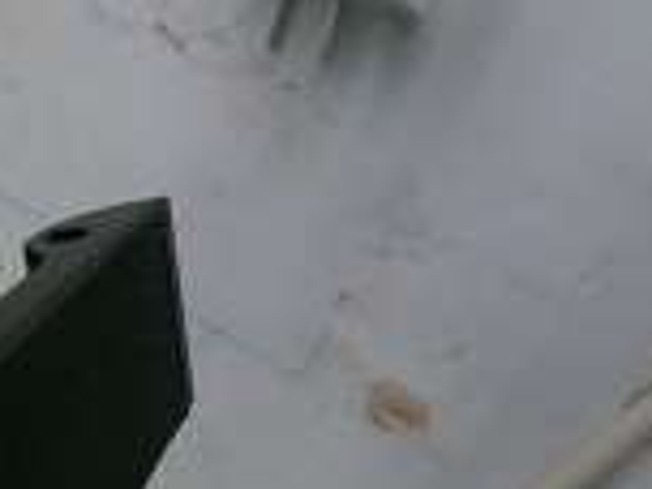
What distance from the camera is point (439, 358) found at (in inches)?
8.48

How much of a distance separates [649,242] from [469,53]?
0.060m

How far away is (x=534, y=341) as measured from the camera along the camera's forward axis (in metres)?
0.208

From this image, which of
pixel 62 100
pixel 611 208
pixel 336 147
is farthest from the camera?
pixel 62 100

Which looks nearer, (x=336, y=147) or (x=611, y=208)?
(x=611, y=208)

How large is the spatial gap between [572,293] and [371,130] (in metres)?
0.060

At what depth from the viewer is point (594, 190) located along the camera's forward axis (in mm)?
203

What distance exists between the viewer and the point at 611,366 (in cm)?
20.3

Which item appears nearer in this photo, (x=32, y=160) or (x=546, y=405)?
(x=546, y=405)

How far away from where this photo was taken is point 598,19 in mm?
202

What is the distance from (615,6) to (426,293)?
78mm

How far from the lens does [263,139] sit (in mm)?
229

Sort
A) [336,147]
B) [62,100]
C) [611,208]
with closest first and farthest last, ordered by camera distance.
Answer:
1. [611,208]
2. [336,147]
3. [62,100]

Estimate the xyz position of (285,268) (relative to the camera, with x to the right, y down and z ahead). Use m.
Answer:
(-0.009, 0.006, 0.227)

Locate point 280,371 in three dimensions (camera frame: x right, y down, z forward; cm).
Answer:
(-1.0, 3.0, 22.8)

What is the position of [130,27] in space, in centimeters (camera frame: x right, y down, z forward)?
(-4.6, -5.3, 23.9)

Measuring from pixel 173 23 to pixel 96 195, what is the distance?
46 millimetres

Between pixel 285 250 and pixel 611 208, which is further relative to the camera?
pixel 285 250

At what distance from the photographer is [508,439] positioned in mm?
211

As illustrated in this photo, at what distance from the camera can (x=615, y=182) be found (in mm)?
201

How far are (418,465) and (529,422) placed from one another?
1.12 inches

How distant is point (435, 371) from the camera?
0.708ft

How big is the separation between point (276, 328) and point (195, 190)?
39 mm
